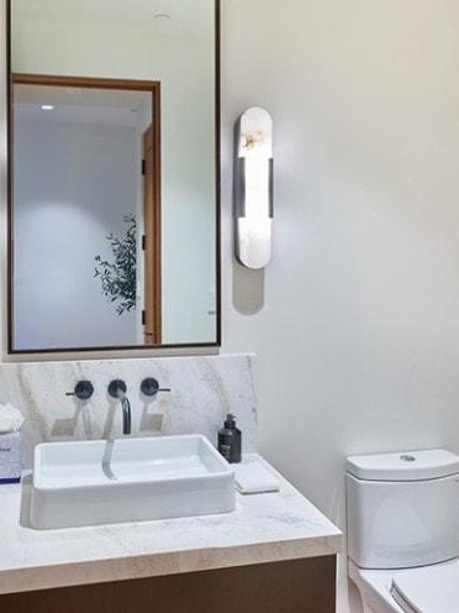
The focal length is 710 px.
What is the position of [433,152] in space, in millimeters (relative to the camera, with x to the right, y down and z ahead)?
(682, -510, 2405)

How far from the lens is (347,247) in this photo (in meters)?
2.31

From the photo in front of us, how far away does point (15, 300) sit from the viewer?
203 centimetres

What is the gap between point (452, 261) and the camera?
7.95 feet

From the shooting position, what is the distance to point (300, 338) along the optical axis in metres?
2.27

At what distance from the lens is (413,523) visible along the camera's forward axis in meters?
2.18

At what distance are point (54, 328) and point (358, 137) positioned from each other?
1.13 meters

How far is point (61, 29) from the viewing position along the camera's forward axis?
208cm

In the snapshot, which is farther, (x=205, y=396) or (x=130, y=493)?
(x=205, y=396)

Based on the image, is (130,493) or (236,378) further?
(236,378)

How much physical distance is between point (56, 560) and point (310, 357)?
115cm

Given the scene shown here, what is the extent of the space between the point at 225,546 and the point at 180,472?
0.55 meters

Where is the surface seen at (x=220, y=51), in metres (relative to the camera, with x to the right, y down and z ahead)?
(-0.03, -0.76, 2.20)

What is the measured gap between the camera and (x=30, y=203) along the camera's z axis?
80.1 inches

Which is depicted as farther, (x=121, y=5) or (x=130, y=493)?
(x=121, y=5)

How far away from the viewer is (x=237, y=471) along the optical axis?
195cm

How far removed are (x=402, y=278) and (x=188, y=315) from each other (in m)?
0.74

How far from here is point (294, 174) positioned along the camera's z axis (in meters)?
2.26

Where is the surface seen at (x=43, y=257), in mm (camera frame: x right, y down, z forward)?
(-523, -135, 2044)

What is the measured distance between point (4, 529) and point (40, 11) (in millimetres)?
1402

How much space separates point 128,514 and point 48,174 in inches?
39.5
